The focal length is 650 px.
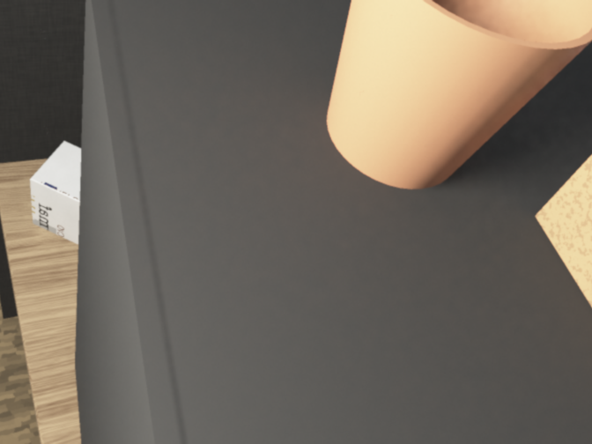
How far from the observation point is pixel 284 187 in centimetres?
26.5

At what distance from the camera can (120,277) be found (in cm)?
25.1

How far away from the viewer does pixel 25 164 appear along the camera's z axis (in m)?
0.787

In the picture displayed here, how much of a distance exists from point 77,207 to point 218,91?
1.467 feet

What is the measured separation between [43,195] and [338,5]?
45.5 centimetres

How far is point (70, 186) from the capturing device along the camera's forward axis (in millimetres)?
688

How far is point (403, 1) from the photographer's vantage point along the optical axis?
21.3 centimetres

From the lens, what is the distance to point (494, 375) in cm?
23.9

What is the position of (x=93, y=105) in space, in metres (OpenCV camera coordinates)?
(-0.098, -0.056, 0.316)

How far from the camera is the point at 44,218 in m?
0.724

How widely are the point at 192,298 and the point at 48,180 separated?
0.518 m

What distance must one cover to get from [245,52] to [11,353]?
4.468 feet

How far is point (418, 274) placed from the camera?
0.257 meters

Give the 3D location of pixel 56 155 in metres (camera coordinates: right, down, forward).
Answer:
(-0.259, -0.072, 0.707)

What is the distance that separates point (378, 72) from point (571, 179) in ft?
0.324

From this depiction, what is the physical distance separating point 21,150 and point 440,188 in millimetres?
970

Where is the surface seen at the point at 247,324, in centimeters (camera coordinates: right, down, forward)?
(-1.7, 3.5, 22.3)

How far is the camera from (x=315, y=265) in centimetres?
24.6
